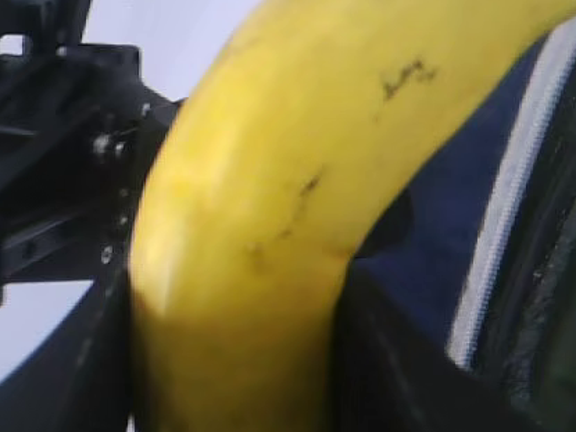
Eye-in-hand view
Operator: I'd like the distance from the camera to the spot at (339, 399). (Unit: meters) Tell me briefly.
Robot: I'd estimate 0.110 m.
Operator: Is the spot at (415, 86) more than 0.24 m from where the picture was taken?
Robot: nope
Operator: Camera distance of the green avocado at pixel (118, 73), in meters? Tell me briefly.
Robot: This image doesn't seem to have a green avocado in it.
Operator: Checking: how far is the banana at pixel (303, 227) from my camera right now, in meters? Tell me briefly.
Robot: Estimated at 0.098 m.
